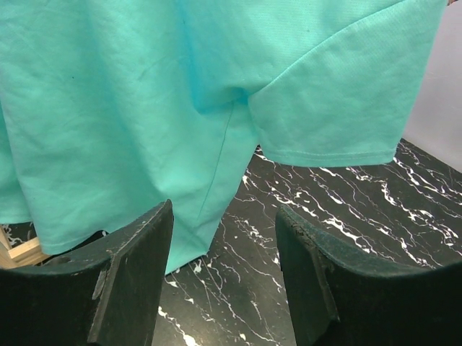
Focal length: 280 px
How far should you strafe to line up with the sleeve at (336, 109)?
Answer:
Measured sideways from the fingers, the position of the sleeve at (336, 109) is 0.087 meters to the right.
In which lateral direction, left or right, does the t-shirt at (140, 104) sit relative to the gripper?
Answer:
To bring the tool in line with the t-shirt, nudge it left.
Please report the distance between the lens and the t-shirt.
Answer:
The estimated depth of the t-shirt from the camera is 0.272 meters.
How far ahead, along the approach direction, is the sleeve at (336, 109) from the gripper fingers?
Answer:
Depth-wise, along the approach, the sleeve at (336, 109) lies in front of the fingers by 0.099 meters.
